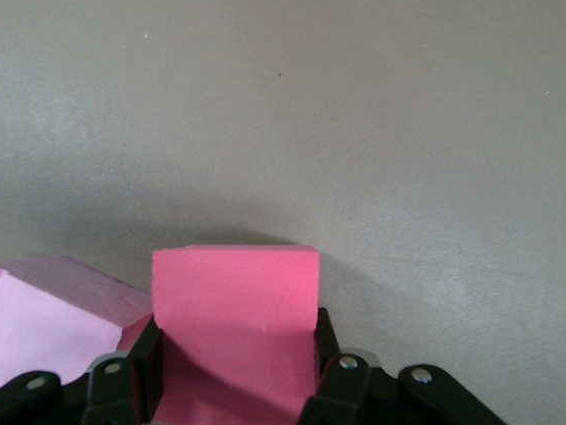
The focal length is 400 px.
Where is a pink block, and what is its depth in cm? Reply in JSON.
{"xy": [236, 306], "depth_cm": 13.3}
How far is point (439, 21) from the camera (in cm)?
22.3
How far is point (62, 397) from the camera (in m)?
0.11
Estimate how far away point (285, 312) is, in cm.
13.3
